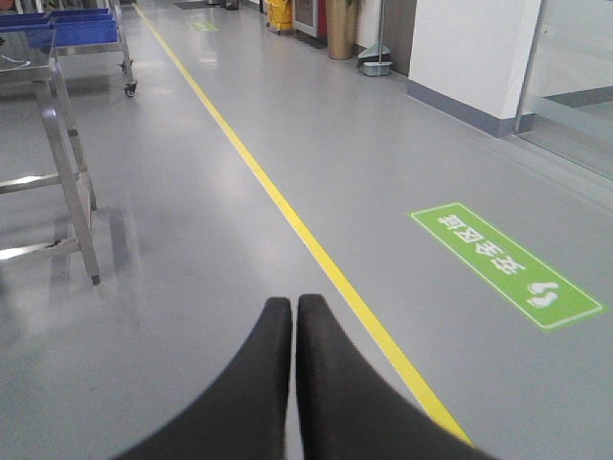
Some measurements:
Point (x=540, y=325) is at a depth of 147 centimeters.
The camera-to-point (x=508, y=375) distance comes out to 130 centimeters.
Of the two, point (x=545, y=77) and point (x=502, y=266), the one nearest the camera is point (x=502, y=266).
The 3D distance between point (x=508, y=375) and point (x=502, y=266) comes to 52 centimeters.
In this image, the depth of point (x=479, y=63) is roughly 280 centimeters.
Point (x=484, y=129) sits 287 centimeters from the camera.
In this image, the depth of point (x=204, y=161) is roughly 255 centimeters.
